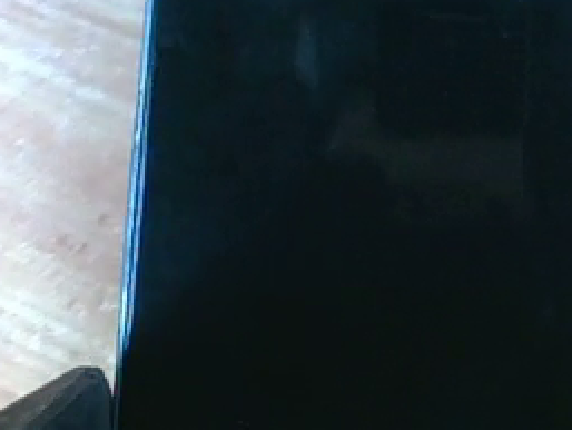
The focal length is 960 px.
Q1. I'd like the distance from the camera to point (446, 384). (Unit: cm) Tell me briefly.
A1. From where the picture was taken, point (446, 384) is about 13.9 centimeters away.

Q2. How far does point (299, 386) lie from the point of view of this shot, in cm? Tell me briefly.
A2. Point (299, 386) has a depth from the camera of 14.2 centimeters.

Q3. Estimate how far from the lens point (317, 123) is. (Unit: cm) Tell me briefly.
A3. In camera coordinates, point (317, 123) has a depth of 13.6 centimeters.

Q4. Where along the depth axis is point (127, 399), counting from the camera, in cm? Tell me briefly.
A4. The z-distance from the camera to point (127, 399) is 14.5 centimeters.

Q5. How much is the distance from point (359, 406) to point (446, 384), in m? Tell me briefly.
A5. The 3D distance between point (359, 406) and point (446, 384) comes to 0.013 meters.

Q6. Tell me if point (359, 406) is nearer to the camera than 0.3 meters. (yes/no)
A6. yes

